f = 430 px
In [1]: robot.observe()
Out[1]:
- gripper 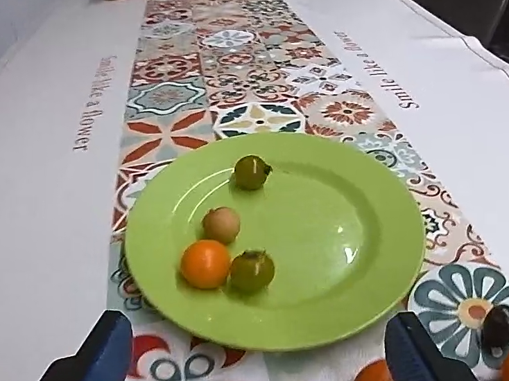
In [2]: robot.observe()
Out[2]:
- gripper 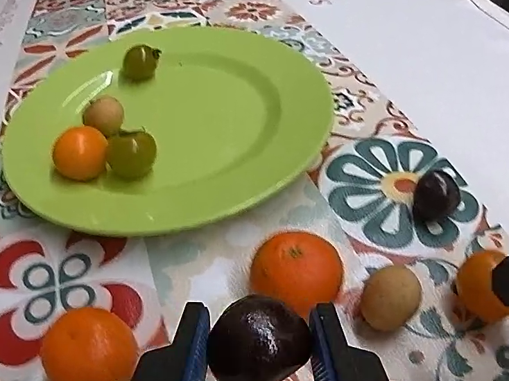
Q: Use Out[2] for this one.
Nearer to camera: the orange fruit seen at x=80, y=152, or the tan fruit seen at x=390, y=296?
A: The tan fruit is closer.
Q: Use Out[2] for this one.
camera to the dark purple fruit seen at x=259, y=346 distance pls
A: Roughly 10.6 cm.
